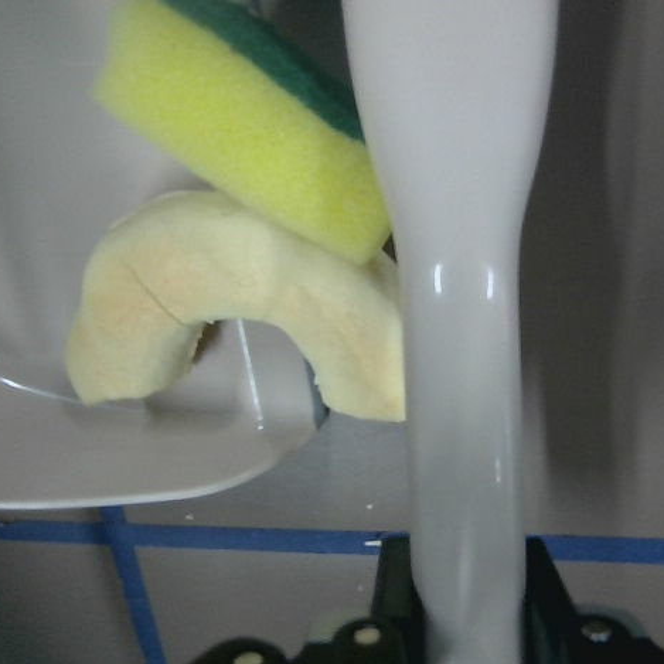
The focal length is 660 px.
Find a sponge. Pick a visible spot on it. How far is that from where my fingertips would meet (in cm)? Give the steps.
Where the fingertips would meet: at (462, 578), depth ~ 16.0 cm
Sponge: at (201, 77), depth ~ 14.5 cm
Forward = object depth - fingertip depth = 14.5 - 16.0 = -1.5 cm
Right of the fingertips ~ -5.9 cm
Down from the fingertips ~ -11.6 cm
Distance = sqrt(forward**2 + right**2 + down**2) = sqrt((-1.5)**2 + (-5.9)**2 + (-11.6)**2) = 13.1 cm
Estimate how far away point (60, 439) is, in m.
0.21
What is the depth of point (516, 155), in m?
0.12
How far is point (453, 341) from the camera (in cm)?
11.8
